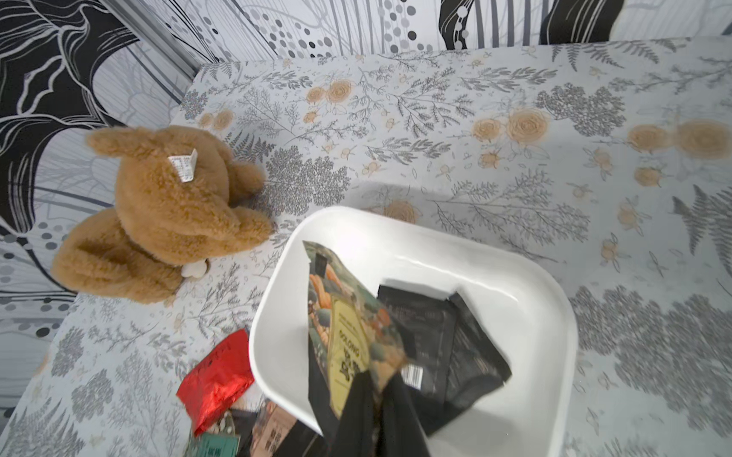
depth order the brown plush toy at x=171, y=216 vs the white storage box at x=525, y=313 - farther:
the brown plush toy
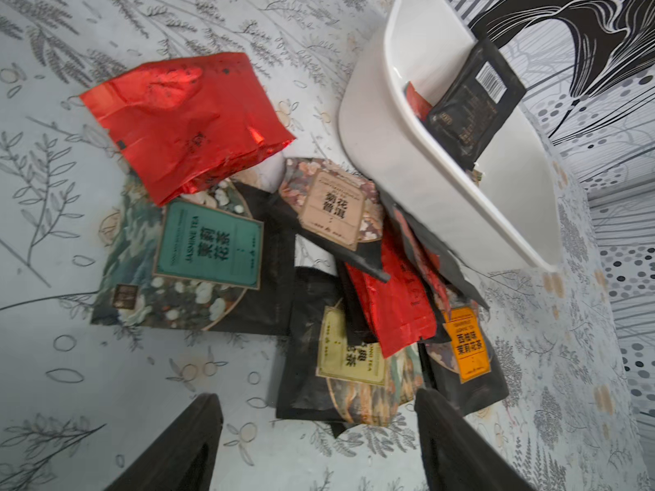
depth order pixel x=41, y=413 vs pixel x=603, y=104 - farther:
pixel x=603, y=104
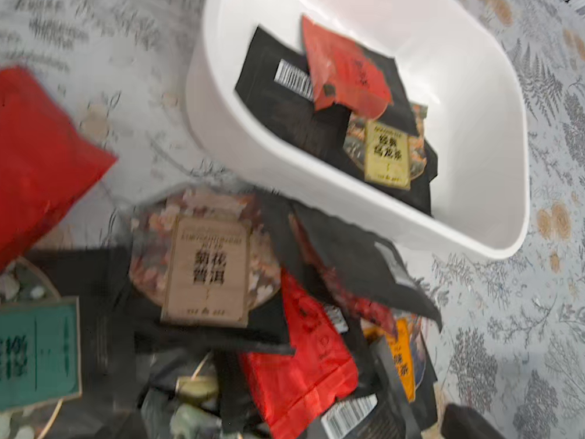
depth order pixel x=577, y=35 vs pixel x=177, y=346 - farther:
pixel x=577, y=35
